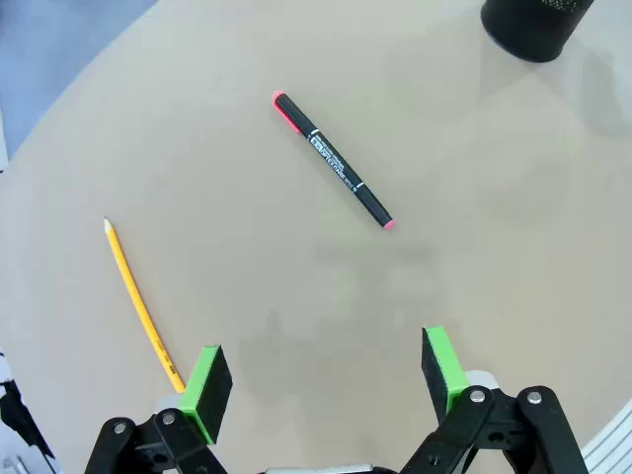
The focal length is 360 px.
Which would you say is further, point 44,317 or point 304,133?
point 44,317

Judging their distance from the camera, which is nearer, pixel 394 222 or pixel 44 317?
pixel 394 222

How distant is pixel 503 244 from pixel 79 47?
499 millimetres

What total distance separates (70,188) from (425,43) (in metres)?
0.359

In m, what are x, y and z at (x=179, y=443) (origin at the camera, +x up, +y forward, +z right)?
(-0.054, 0.083, -0.038)

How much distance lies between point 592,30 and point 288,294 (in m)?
0.384

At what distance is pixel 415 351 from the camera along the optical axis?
236 mm

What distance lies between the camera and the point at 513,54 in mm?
241

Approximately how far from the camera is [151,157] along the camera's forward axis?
28.5 cm

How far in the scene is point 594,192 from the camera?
22.2 centimetres

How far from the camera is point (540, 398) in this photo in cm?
8.5

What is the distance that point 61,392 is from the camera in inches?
11.11

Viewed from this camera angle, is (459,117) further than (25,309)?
No

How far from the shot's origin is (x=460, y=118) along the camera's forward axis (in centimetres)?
24.5

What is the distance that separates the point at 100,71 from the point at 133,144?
4.87 inches

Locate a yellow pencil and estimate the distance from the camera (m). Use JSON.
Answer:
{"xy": [143, 307], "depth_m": 0.269}

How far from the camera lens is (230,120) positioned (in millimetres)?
275

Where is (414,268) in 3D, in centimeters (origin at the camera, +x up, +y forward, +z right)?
(-1.5, 24.2, 6.7)
